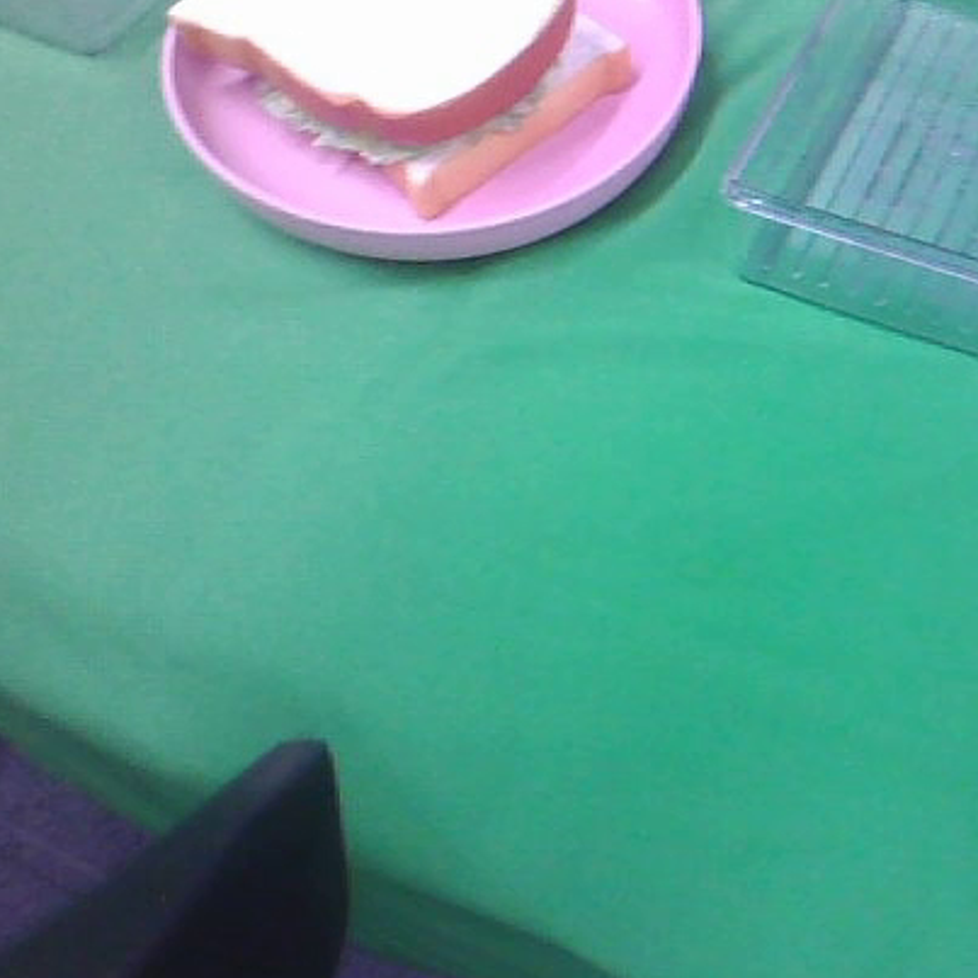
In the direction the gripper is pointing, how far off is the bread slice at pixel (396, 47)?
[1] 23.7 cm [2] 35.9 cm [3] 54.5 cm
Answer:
2
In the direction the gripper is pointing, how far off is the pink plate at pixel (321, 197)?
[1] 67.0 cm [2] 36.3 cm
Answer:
2
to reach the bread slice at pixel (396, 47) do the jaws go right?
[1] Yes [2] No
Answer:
2
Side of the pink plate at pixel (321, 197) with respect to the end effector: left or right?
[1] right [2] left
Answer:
2
